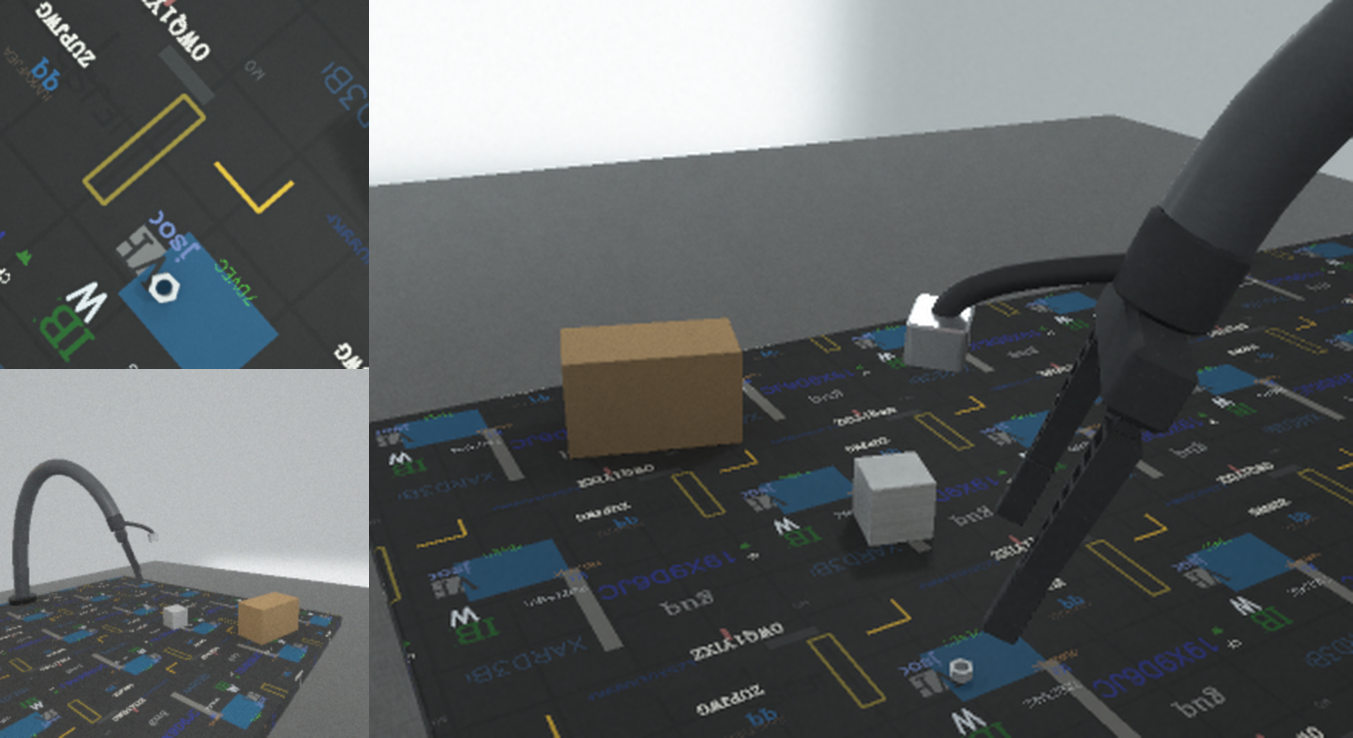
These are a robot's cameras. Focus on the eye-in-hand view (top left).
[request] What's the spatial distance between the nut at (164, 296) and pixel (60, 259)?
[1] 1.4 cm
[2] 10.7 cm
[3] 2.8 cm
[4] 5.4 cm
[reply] [4]
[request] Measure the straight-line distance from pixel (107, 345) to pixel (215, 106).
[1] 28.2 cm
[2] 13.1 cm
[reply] [2]
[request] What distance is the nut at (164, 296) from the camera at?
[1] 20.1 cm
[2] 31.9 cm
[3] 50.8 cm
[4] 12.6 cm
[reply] [1]
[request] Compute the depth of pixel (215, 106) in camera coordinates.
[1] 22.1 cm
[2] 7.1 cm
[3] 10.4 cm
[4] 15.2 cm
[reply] [1]
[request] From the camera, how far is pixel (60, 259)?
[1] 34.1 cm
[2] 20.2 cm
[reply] [2]
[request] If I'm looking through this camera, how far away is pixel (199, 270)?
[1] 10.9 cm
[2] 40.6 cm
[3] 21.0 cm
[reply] [3]
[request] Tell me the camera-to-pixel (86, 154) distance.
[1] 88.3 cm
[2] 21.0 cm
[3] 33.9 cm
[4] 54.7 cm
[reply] [2]
